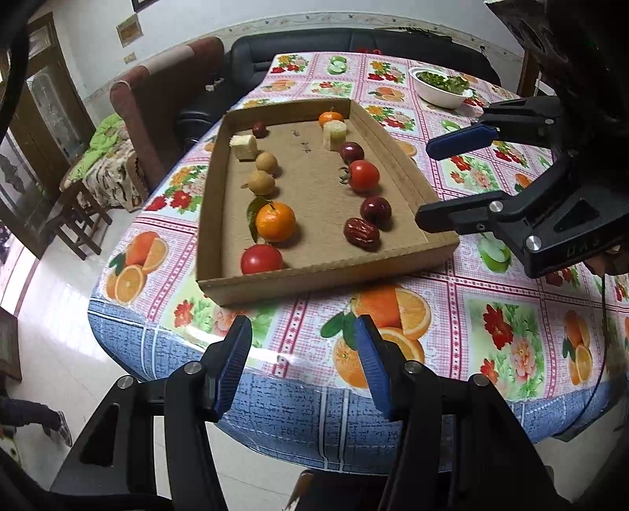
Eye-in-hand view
Determine whether point (242,149) or point (127,330) is closer to the camera.
Answer: point (127,330)
Distance between point (319,216) and point (416,163) please
Answer in centimetres. Just the number.
Answer: 16.6
Where along the depth axis is point (416,163), counting from the camera? Answer in centimetres. Just the number.
Answer: 27.7
Let me know the depth of point (319,216). Answer in centimetres. Just the number.
Answer: 22.7
Tell me if point (352,184) is farther away than point (226,438). (Y/N)
Answer: N
Let me know the depth of point (354,234). Answer in centimetres. Just the number.
Answer: 19.8
